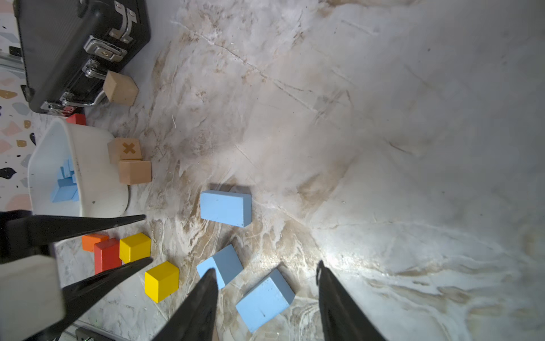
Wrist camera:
Distance, point 103,109 to point 373,281 (cm)? Number only.
Answer:
46.5
Order point 340,136 and point 103,109 by distance to the camera: which is closest?
Answer:
point 340,136
Please estimate how far point 366,263 lies from point 456,37. Give it in cm. Number only.
Answer:
15.4
Point 439,282 is how far from the camera (cm)? Number only.
Answer:
12.9
Check if point 181,279 is closer to camera than point 373,281.
Answer:
no
Can you measure point 181,279 to point 340,136 (cm)? Number only.
Answer:
26.6
Checking: how far is point 456,37 from my camera right now (cm)? Number only.
Answer:
11.8
